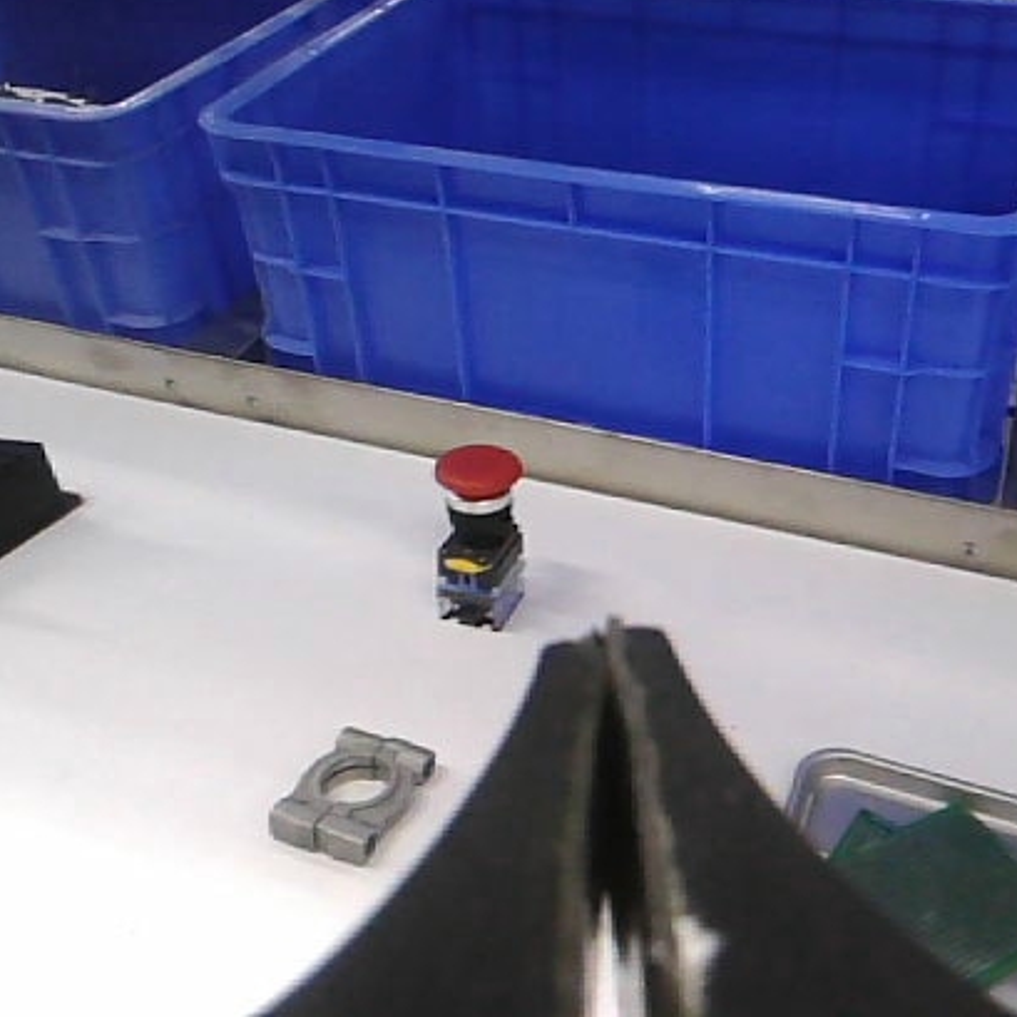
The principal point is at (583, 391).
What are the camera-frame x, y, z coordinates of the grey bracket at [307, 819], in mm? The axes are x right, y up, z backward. (-97, -149, -429)
